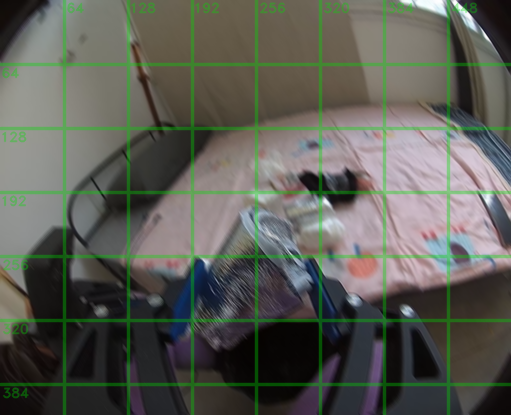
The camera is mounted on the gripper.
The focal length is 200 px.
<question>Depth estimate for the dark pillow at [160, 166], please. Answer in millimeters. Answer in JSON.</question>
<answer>{"result_mm": 689}</answer>
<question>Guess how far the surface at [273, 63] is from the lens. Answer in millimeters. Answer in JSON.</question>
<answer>{"result_mm": 788}</answer>
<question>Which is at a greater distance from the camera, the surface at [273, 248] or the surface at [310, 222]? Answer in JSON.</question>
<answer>{"result": "surface at [310, 222]"}</answer>
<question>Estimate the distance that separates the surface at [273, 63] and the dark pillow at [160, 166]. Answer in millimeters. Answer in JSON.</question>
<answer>{"result_mm": 753}</answer>
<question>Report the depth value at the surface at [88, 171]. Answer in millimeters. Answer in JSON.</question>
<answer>{"result_mm": 680}</answer>
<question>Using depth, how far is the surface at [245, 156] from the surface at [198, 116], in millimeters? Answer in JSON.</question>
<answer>{"result_mm": 686}</answer>
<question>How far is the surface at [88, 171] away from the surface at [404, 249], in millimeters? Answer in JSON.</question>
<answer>{"result_mm": 1136}</answer>
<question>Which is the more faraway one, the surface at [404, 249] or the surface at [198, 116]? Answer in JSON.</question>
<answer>{"result": "surface at [198, 116]"}</answer>
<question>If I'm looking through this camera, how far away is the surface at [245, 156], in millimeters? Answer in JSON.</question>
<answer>{"result_mm": 696}</answer>
